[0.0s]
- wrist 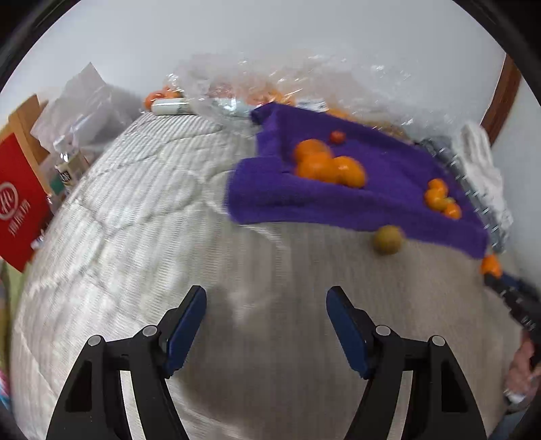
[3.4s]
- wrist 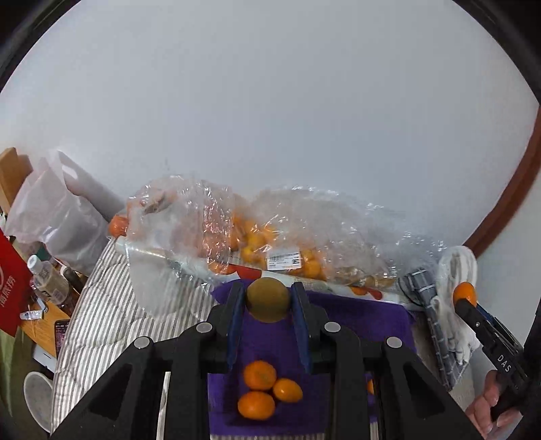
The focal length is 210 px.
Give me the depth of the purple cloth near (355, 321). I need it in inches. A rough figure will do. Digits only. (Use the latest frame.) 13
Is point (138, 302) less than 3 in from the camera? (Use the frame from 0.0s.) no
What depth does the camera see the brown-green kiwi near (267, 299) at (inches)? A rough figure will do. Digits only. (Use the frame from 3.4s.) 4
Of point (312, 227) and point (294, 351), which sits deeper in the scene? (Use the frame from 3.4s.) point (312, 227)
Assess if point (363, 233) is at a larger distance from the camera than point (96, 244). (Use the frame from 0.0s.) yes
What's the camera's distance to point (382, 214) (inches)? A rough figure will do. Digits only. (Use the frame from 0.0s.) 7
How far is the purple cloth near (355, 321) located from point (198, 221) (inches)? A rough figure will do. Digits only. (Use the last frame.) 12
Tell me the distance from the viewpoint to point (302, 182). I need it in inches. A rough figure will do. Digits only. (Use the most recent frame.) 14
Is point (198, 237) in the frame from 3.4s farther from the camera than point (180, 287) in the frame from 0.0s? yes
